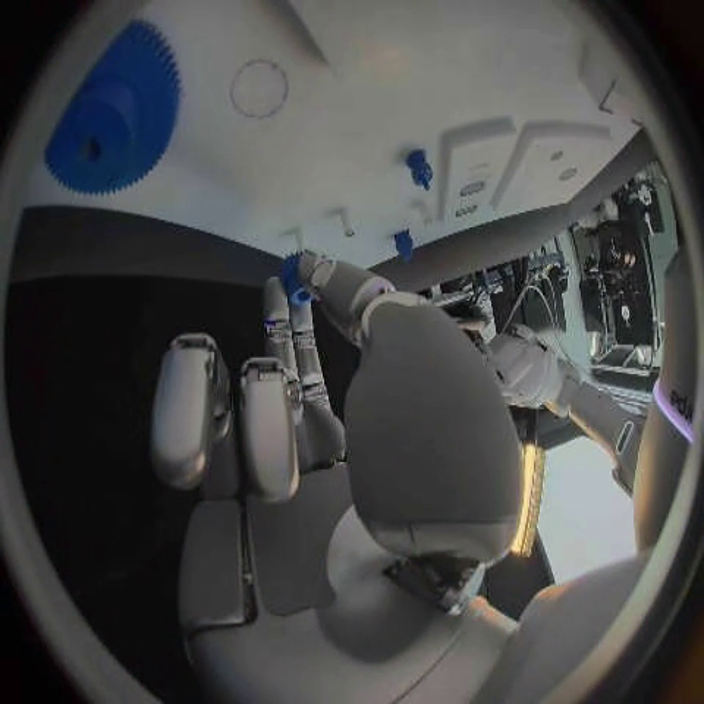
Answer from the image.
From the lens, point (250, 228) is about 131 millimetres away.
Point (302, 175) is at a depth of 102 millimetres.
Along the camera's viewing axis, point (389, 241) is 225 millimetres out.
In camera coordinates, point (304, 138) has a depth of 79 millimetres.
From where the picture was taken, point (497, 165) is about 104 millimetres away.
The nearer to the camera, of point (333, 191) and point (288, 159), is point (288, 159).
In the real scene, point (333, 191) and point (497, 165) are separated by 136 millimetres, point to point.
